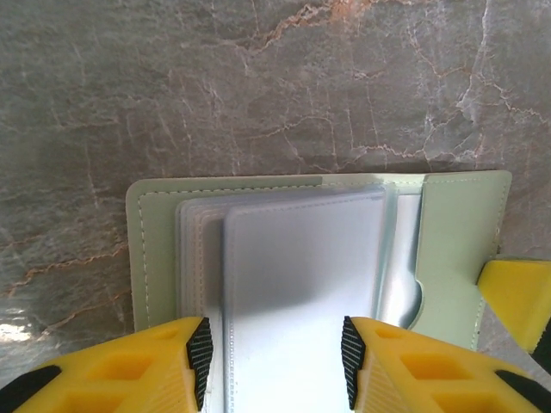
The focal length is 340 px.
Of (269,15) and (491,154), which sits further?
(491,154)

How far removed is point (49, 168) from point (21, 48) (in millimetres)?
25

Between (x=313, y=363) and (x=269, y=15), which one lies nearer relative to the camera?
(x=269, y=15)

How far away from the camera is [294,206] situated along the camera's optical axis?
100 mm

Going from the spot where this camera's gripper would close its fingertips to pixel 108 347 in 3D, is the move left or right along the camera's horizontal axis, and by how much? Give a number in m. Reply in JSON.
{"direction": "left", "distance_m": 0.036}

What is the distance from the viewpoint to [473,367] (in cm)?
6.3

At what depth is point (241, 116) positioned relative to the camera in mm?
95

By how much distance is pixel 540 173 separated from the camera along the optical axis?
166 mm

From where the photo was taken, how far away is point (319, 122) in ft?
0.348

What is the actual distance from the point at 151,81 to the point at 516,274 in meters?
0.152

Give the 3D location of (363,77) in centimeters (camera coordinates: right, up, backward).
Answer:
(3.0, 4.2, -10.9)

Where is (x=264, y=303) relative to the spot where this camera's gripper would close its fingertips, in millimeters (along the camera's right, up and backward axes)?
(-3, 5, -10)

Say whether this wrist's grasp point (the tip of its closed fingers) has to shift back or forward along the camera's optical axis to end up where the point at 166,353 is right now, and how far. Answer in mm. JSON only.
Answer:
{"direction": "back", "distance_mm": 24}

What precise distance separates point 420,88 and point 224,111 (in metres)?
0.073

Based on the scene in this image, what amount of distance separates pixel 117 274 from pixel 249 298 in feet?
0.123

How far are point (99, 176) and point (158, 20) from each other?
0.133 ft

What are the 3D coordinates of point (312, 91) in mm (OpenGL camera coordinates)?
(13, 35, -102)

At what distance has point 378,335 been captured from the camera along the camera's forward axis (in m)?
0.079

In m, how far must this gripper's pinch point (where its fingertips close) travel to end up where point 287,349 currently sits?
0.023

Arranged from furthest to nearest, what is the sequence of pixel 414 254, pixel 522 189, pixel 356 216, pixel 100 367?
1. pixel 522 189
2. pixel 414 254
3. pixel 356 216
4. pixel 100 367

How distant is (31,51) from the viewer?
7.2 centimetres

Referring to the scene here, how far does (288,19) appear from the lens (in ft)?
0.307

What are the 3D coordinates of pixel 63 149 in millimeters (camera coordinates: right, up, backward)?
(-49, 14, -78)

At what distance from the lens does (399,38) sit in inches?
4.36

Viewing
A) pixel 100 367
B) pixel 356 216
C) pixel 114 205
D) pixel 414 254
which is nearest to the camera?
pixel 100 367

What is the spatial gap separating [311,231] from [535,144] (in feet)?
0.426

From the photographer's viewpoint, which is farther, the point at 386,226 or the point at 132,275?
the point at 386,226
